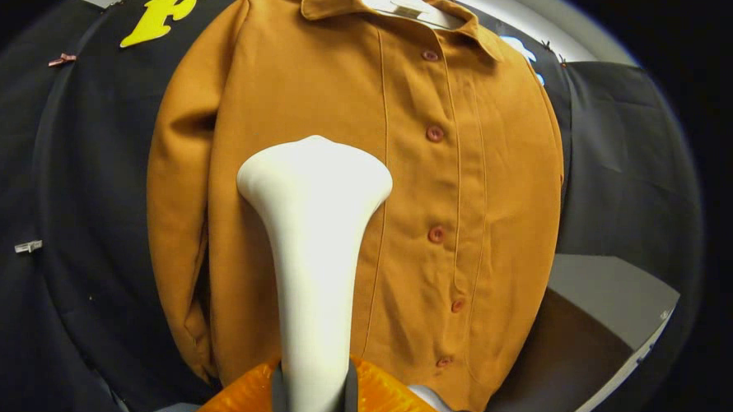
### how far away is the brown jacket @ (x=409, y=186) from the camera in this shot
21.6 cm

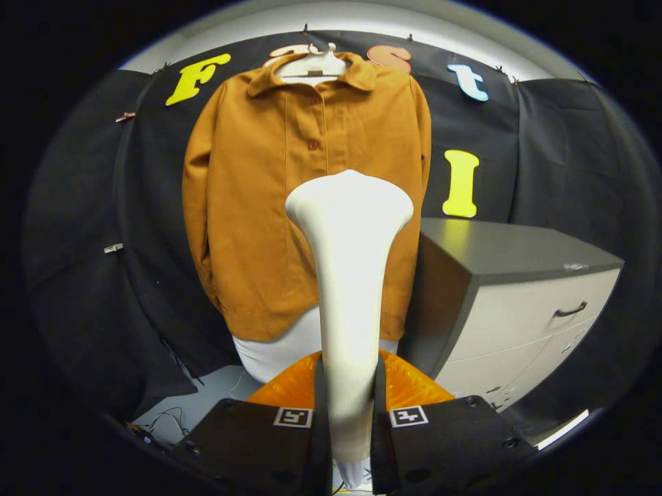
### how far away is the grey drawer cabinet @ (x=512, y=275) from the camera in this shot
18.5 cm

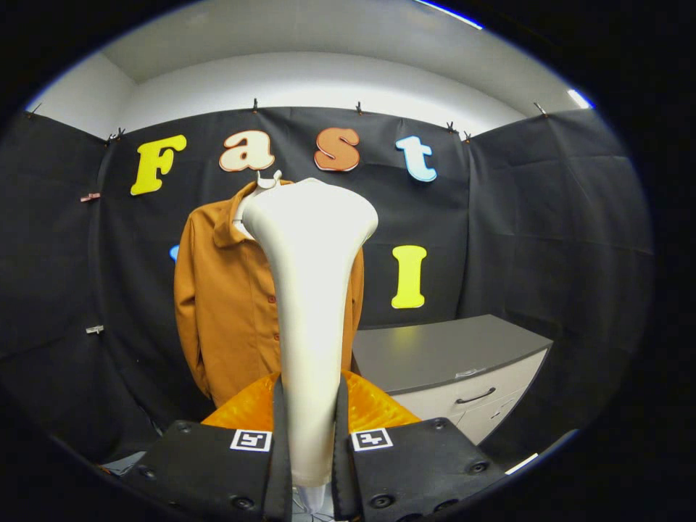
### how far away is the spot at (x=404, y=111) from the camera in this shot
104.5 cm

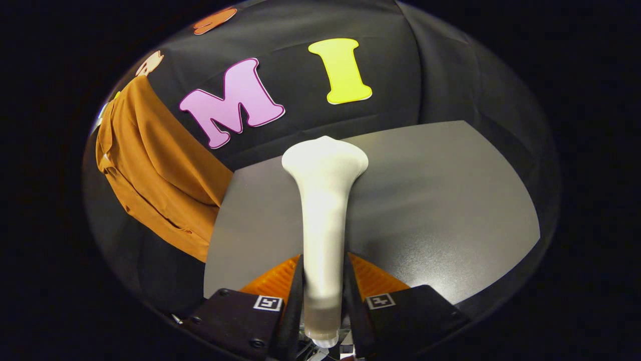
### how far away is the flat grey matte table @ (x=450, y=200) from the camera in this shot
15.0 cm

